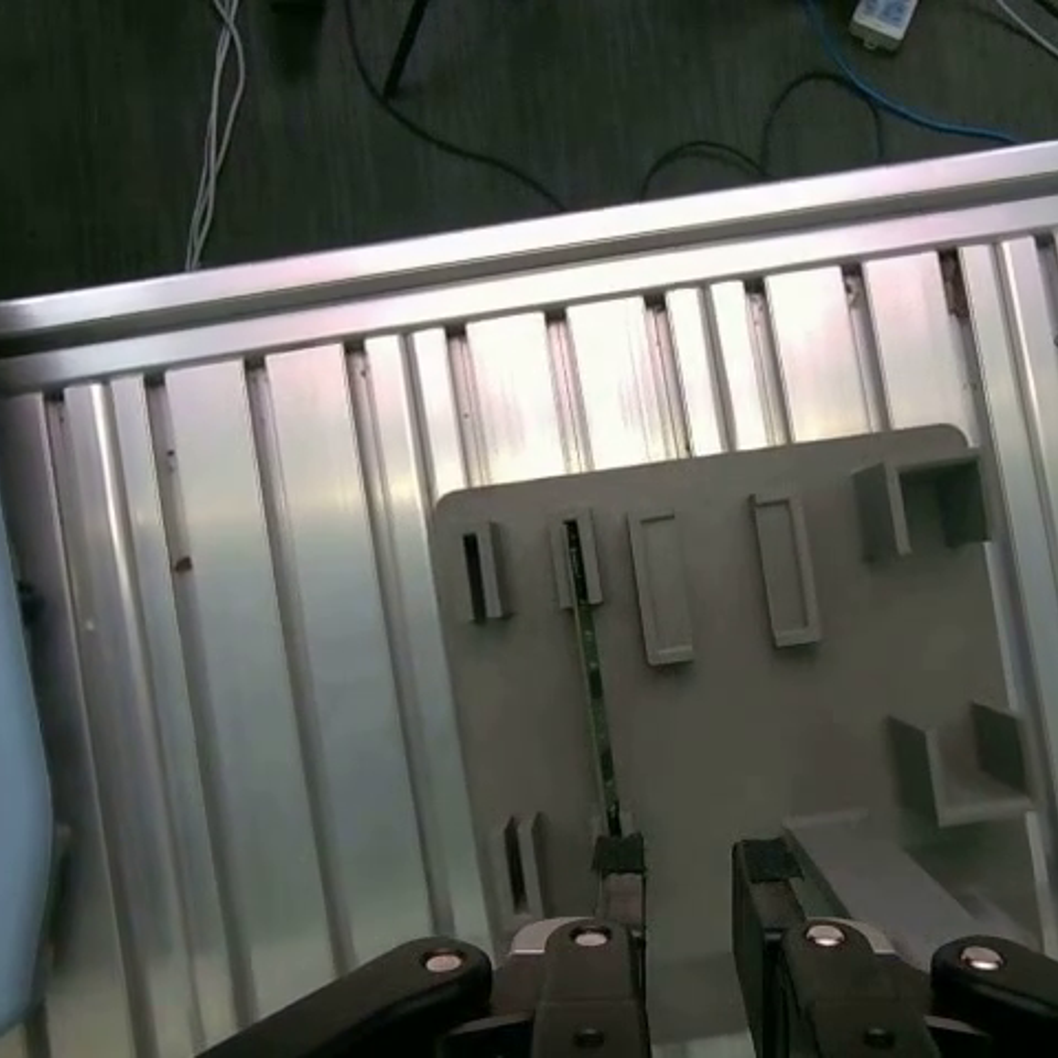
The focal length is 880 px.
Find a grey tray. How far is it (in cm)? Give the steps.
Pixel: (818, 739)
Endpoints: (468, 779), (1004, 700)
Size in pixels = √((1004 - 468)² + (779 - 700)²) = 542 px
Physical size ≈ 20.6 cm
Depth = focal length · physical size / size in pixels = 880 · 20.6 / 542 = 33.4 cm
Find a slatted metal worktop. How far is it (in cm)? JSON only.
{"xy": [265, 662], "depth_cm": 33.7}
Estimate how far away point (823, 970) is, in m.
0.10
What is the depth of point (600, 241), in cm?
34.3
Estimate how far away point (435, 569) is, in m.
0.34
